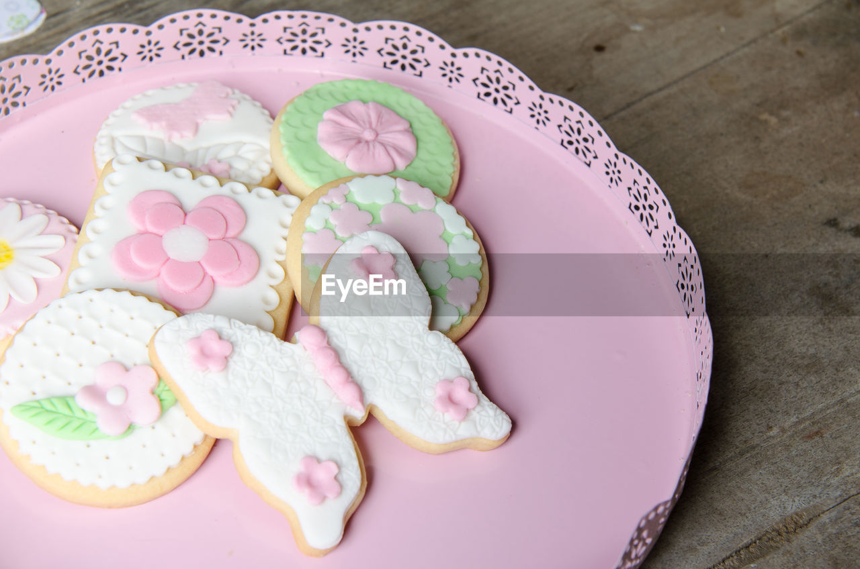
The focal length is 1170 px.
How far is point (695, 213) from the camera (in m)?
0.501
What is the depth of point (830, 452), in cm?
43.1
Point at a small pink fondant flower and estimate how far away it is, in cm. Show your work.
Location: (185, 247)
Endpoints: (119, 241), (259, 259)
Size in pixels = sqrt((259 - 119)^2 + (259 - 241)^2) = 141 px
Real size ≈ 4.6 cm
Distance from the camera = focal length * real size / size in pixels = 1170 * 4.6 / 141 = 38.2 cm
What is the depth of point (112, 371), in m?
0.356
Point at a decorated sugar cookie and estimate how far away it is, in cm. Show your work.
Location: (328, 388)
Endpoints: (188, 412), (469, 368)
Size in pixels = sqrt((469 - 188)^2 + (412 - 368)^2) = 284 px
Real size ≈ 8.7 cm
Distance from the camera = focal length * real size / size in pixels = 1170 * 8.7 / 284 = 35.8 cm
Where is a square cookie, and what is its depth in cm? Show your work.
Location: (188, 242)
Endpoints: (87, 215), (285, 268)
Size in pixels = sqrt((285 - 87)^2 + (268 - 215)^2) = 205 px
Real size ≈ 6.8 cm
Distance from the camera = focal length * real size / size in pixels = 1170 * 6.8 / 205 = 38.8 cm
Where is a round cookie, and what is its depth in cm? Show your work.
Location: (410, 227)
Endpoints: (298, 208), (488, 277)
Size in pixels = sqrt((488 - 298)^2 + (277 - 208)^2) = 202 px
Real size ≈ 6.9 cm
Distance from the camera = focal length * real size / size in pixels = 1170 * 6.9 / 202 = 40.0 cm
